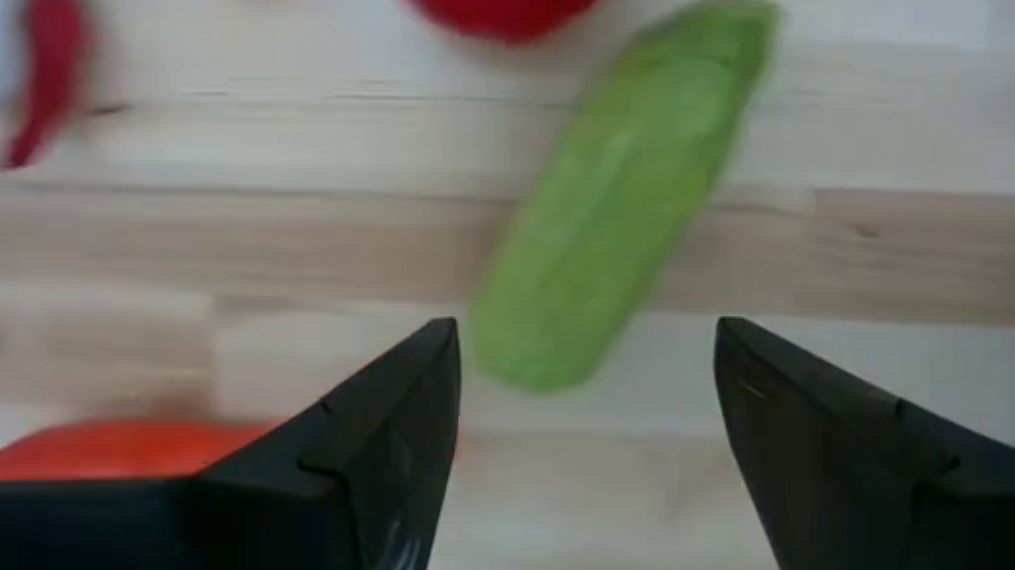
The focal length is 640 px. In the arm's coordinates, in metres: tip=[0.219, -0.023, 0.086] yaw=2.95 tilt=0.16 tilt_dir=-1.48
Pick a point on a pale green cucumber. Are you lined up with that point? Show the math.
Pale green cucumber: pixel (624, 250)
Going straight down, the gripper lands at: (580, 267)
Offset right in the image ≈ 0.011 m
Offset up in the image ≈ 0.004 m
Image right, in the arm's axes = (cos(yaw), sin(yaw)) = (cos(2.95), sin(2.95)) = (-0.982, 0.190)
Image up, in the arm's axes = (-sin(yaw), cos(yaw)) = (-0.190, -0.982)
Move = offset right × image right + offset up × image up = 0.011 × (-0.982, 0.190) + 0.004 × (-0.190, -0.982) = (-0.012, -0.002) m
New position = tip + move = (0.219, -0.023) + (-0.012, -0.002) = (0.207, -0.025) m
Length of the move = √((-0.012)² + (-0.002)²) = 0.012 m
Lined up (within 0.02 m)? 0.012 < 0.02, so yes
